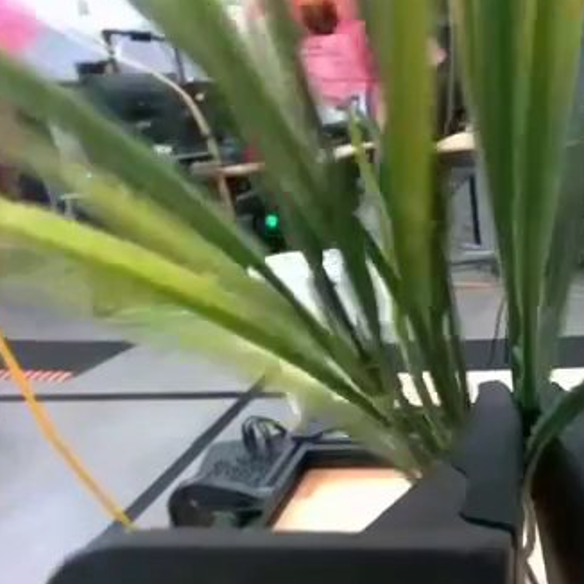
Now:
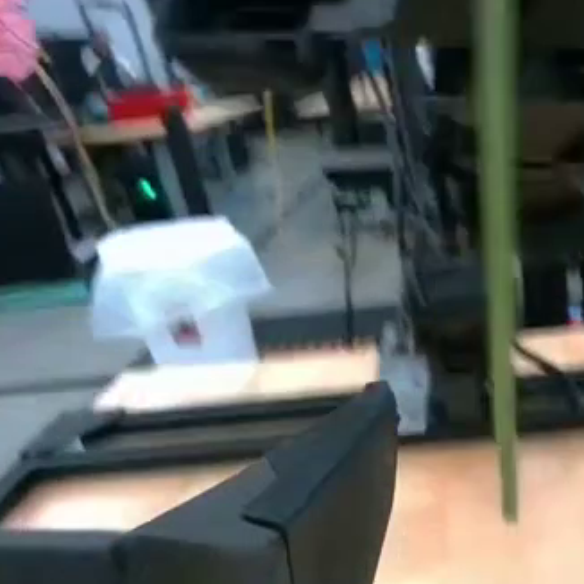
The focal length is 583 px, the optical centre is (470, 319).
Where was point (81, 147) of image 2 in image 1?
[223, 178]
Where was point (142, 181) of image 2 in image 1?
[268, 216]
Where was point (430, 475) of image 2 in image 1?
out of view
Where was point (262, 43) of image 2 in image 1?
moved
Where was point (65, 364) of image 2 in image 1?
[196, 376]
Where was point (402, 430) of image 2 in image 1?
out of view
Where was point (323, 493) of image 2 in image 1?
on the gripper
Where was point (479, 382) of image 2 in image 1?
out of view
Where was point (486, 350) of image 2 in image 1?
out of view
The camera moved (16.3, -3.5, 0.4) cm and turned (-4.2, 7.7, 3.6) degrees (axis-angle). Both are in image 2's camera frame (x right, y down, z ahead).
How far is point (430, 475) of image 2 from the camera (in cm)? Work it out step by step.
Same point in image 1: out of view, so can't triangulate
Depth by eye: about 44.3 cm
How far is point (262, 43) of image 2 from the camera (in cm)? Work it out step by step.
Same point in image 1: it moved, so can't triangulate
Depth by eye: about 14.5 cm
